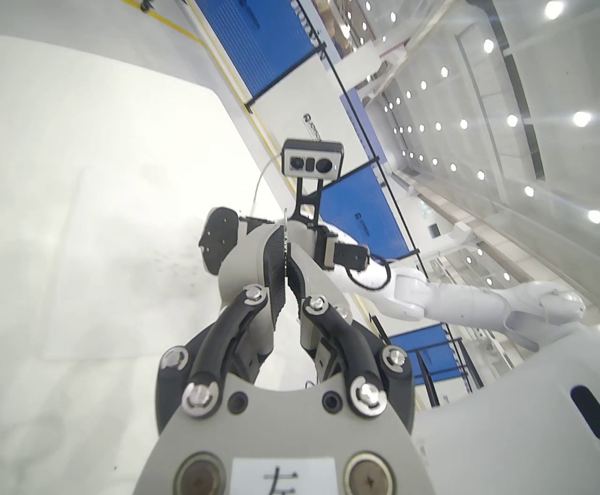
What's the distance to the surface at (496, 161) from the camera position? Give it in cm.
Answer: 482.7cm
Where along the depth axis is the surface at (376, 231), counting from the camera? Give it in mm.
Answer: 3162mm
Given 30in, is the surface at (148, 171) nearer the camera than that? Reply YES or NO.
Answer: YES
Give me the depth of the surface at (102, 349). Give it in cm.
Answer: 19.3cm
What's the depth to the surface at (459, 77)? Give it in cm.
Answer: 452.8cm
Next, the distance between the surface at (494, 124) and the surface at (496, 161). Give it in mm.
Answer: 829mm
